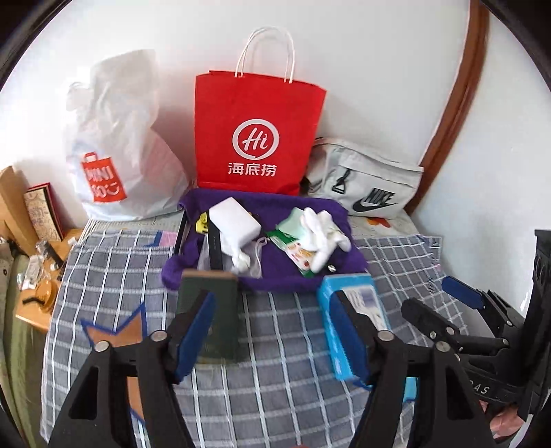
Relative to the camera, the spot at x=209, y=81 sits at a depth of 26cm.
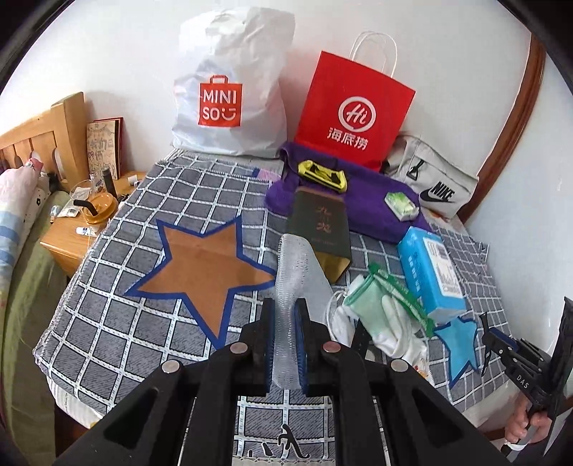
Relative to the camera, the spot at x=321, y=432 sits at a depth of 16cm.
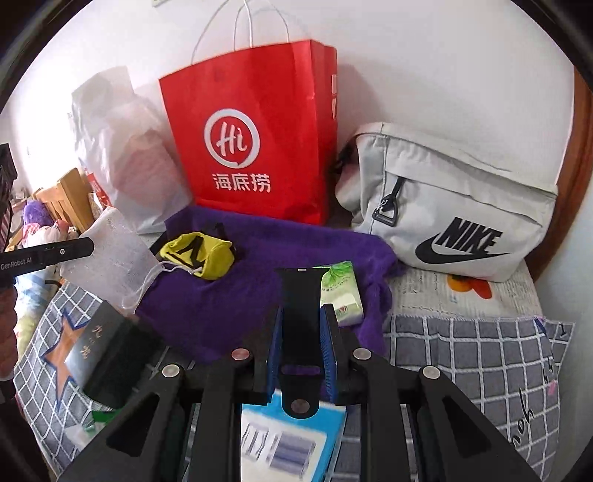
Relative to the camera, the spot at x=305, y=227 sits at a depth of 31cm.
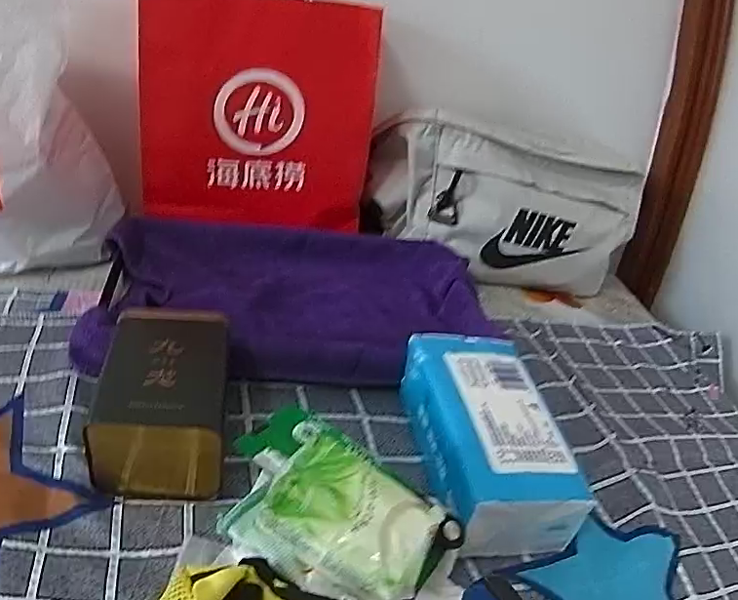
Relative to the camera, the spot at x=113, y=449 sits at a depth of 30cm.
